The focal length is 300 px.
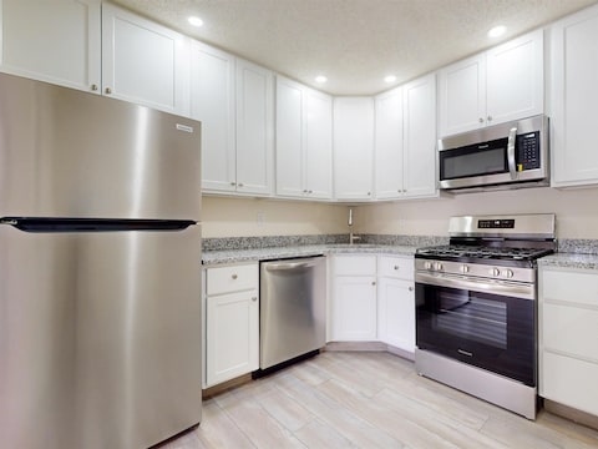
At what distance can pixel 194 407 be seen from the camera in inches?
72.4

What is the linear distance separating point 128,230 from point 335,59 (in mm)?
1995

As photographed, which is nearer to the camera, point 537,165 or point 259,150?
point 537,165

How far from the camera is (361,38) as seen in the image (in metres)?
2.18

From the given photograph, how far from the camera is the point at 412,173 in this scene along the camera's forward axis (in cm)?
272

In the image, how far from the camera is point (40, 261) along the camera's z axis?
142cm

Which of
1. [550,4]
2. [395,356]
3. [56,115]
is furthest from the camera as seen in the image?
[395,356]

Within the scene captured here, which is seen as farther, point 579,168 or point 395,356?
point 395,356

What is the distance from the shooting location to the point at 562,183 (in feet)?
5.97

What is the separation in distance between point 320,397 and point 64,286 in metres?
1.60

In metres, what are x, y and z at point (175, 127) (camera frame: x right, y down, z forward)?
(-0.65, -0.52, 1.76)

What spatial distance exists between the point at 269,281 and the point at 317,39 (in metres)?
1.83

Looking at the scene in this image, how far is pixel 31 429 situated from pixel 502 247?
2.93m

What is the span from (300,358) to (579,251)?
90.1 inches

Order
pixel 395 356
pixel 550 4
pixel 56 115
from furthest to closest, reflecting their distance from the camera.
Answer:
pixel 395 356, pixel 550 4, pixel 56 115

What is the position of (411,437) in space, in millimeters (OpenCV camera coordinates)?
(633, 1176, 1615)

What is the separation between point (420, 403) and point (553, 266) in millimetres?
1205

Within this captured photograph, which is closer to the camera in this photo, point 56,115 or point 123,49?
point 56,115

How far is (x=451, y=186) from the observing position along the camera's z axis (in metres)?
2.37

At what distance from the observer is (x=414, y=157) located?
2.71 metres

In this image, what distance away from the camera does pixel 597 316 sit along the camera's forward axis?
1469 millimetres

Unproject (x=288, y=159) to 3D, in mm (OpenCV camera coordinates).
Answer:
(-73, -604, 2844)

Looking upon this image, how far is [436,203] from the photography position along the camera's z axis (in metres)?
2.83
